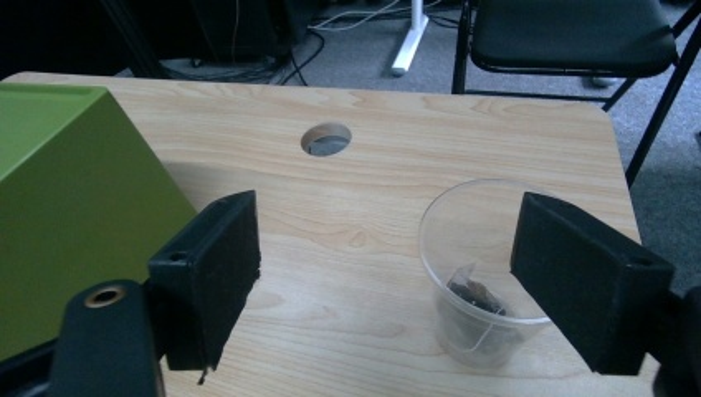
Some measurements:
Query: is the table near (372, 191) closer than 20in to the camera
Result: yes
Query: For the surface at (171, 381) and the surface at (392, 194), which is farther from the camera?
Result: That's the surface at (392, 194).
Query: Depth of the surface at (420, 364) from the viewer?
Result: Around 8.1in.
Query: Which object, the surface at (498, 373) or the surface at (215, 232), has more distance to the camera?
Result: It would be the surface at (498, 373).
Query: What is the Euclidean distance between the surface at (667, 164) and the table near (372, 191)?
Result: Straight line: 46.2in.
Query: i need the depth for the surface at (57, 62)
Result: 46.2in or so.
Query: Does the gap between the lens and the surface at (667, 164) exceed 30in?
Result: yes
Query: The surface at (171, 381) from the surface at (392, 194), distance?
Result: Estimated: 7.8in.
